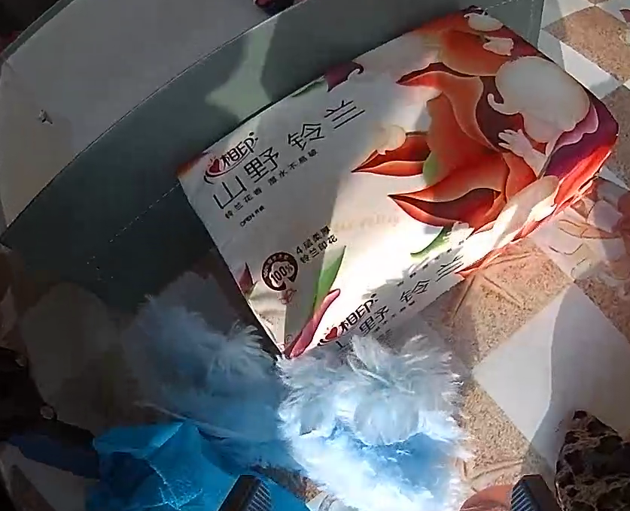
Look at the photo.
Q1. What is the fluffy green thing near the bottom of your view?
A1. The fluffy thing near the bottom is light blue, not green, and I can't tell exactly what it is.

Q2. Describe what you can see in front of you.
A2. A floral-printed pack with Chinese writing lies in the middle of a surface with a checked pattern, next to a grey-green item with a curved edge. Below it are fluffy light blue material and a bright blue piece, with the dark tips of a gripper at the bottom edge. Strong light and shadows fall across the scene.

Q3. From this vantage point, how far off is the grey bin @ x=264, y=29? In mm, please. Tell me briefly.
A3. From the lens, the grey bin @ x=264, y=29 is about 160 mm away.

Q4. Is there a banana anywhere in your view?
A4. No, there is no banana in view.

